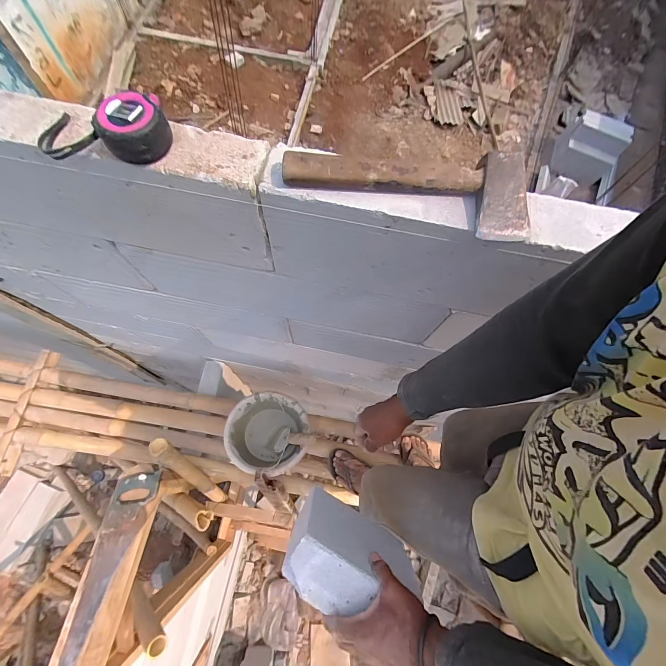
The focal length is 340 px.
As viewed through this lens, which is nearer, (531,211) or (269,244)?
(531,211)

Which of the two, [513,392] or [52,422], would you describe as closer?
[513,392]

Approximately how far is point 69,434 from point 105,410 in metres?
0.134

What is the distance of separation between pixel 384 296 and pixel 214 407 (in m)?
0.967

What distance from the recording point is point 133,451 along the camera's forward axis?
4.002ft

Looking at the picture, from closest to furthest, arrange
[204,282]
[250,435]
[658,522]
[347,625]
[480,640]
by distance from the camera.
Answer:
[658,522] → [480,640] → [347,625] → [204,282] → [250,435]

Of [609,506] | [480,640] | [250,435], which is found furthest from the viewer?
[250,435]

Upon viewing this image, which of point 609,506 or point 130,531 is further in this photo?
point 130,531

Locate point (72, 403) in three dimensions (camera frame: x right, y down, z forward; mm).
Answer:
(-1000, 272, 1296)

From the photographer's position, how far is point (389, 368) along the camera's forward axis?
1.007 m

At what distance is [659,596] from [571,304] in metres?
0.202

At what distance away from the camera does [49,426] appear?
1280 millimetres

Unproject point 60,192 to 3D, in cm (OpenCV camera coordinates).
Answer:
(-38.3, -19.8, 47.4)

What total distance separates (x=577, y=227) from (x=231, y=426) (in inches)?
39.94

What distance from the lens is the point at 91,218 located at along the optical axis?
524mm

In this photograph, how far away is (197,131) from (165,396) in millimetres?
1139

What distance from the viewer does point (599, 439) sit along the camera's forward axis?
9.28 inches

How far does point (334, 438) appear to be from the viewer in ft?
4.109

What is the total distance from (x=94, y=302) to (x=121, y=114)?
2.573 ft

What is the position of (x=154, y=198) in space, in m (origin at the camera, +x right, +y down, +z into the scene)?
(-0.232, -0.174, 0.438)

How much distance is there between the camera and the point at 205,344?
45.88 inches

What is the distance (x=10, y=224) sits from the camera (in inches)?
23.67

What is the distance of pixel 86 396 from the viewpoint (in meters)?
1.315
